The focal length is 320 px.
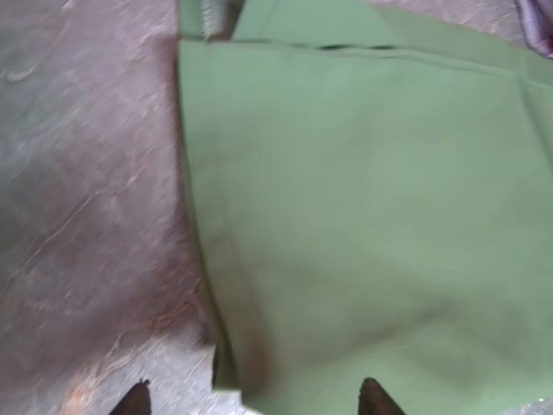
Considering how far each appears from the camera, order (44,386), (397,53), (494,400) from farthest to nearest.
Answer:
(397,53) → (494,400) → (44,386)

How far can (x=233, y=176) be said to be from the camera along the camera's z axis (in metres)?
0.168

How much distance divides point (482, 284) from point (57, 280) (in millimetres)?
226

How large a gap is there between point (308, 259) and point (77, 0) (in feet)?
0.571

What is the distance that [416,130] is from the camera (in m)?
0.208

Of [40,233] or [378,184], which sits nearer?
[40,233]

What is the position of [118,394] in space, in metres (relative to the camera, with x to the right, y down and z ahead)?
(-0.071, 0.079, 0.138)

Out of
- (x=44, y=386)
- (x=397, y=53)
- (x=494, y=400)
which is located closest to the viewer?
(x=44, y=386)

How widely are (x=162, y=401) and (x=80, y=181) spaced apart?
0.105 m

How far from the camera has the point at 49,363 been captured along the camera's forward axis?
131 mm

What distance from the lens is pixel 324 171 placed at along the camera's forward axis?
0.594 ft

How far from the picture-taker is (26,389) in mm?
127

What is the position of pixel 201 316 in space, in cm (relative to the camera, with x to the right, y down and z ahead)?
(-3.7, 5.1, 15.6)

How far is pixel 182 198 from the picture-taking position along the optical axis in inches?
6.40

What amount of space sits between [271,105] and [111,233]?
104 mm

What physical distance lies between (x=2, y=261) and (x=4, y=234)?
11 mm

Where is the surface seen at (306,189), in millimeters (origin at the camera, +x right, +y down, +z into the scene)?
(16, -9, 176)

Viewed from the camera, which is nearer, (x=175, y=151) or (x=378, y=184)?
(x=175, y=151)

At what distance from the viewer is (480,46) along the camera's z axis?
25.2 centimetres

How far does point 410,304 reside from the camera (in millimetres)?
172

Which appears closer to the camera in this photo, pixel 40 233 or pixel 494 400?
pixel 40 233

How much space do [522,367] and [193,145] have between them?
0.687 ft

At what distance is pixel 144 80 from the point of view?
166 mm
